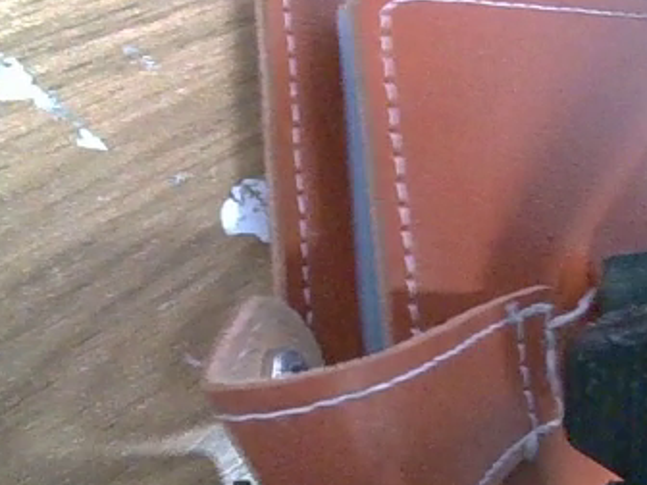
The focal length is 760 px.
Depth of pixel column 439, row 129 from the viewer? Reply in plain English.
The depth is 9.3 cm.
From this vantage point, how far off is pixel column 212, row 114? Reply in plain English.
Looks like 10.2 cm.
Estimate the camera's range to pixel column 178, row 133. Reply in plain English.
Roughly 9.9 cm.
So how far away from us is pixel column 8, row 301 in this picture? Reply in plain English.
Maybe 9.0 cm.
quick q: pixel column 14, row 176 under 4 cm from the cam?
no
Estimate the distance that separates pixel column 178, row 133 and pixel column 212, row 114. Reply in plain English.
~0.5 cm
